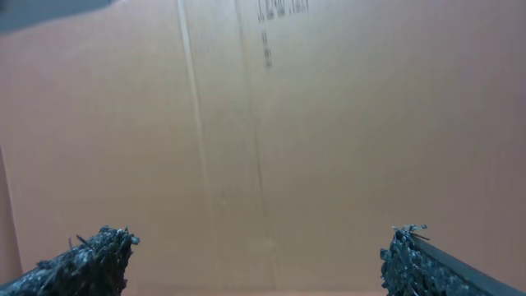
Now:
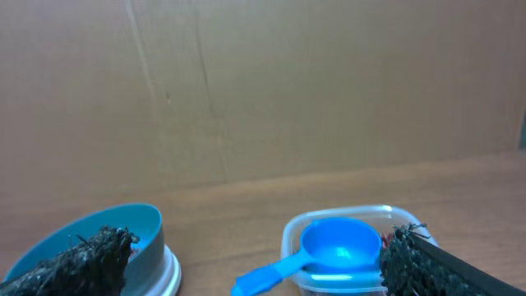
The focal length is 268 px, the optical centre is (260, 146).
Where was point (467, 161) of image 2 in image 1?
out of view
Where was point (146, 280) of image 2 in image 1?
out of view
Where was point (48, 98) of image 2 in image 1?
[117, 189]
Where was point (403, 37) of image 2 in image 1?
[471, 152]
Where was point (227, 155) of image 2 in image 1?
[277, 260]
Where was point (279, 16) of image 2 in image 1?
[335, 128]
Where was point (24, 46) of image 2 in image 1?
[106, 145]
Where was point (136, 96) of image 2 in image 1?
[193, 193]
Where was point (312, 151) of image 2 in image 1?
[371, 265]
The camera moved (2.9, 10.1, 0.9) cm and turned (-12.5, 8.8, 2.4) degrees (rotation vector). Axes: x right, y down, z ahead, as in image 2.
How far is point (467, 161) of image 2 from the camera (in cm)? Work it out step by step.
In image 1: out of view, so can't triangulate
Depth ≈ 56.3 cm
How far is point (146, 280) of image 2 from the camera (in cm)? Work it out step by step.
In image 1: out of view, so can't triangulate
Depth ≈ 30.8 cm
